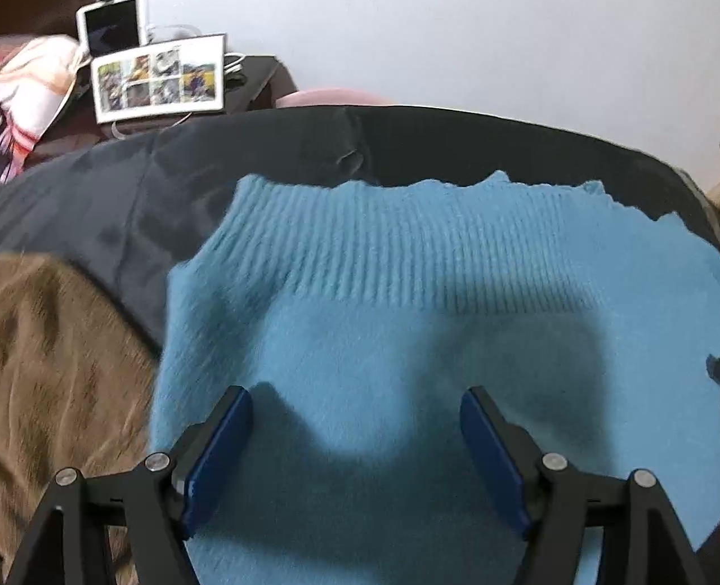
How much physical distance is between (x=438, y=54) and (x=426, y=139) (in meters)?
0.560

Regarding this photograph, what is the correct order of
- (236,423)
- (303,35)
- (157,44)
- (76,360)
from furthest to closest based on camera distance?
(303,35) > (157,44) > (76,360) > (236,423)

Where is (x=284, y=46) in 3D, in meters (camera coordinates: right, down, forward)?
(-0.172, -0.562, 0.634)

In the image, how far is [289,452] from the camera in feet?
0.359

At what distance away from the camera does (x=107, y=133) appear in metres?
0.483

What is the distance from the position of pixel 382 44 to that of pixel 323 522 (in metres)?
0.810

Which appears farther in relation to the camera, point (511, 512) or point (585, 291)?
point (585, 291)

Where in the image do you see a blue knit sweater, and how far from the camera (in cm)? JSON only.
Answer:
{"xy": [419, 311], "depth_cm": 14.4}

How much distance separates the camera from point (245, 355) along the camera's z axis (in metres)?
0.125

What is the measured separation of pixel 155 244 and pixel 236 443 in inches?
5.28

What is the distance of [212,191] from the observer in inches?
7.78

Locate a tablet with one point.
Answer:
[112, 27]

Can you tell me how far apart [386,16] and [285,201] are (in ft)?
2.188

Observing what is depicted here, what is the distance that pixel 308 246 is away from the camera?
0.493ft

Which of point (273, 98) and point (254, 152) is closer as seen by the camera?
point (254, 152)

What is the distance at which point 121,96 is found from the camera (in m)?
0.446

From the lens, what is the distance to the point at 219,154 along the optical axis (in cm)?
21.4

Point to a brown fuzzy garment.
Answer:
[25,367]

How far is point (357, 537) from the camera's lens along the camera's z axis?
9.6 cm

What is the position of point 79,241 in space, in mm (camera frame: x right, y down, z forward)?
(-180, -34, 168)
